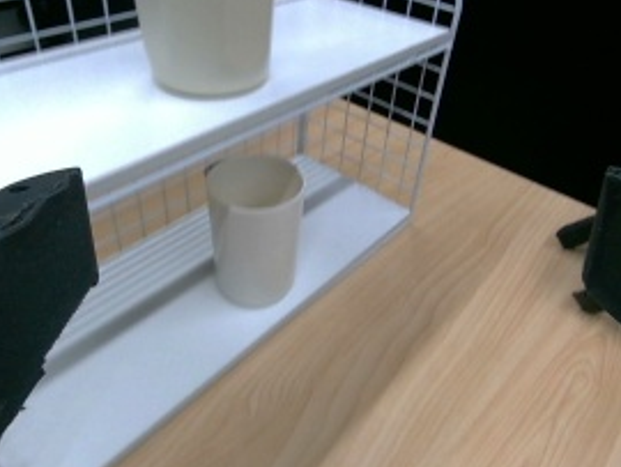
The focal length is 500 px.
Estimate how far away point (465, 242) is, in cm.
50.7
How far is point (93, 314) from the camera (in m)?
0.376
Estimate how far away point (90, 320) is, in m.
0.371
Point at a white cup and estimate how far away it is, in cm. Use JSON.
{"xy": [254, 182], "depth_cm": 38.5}
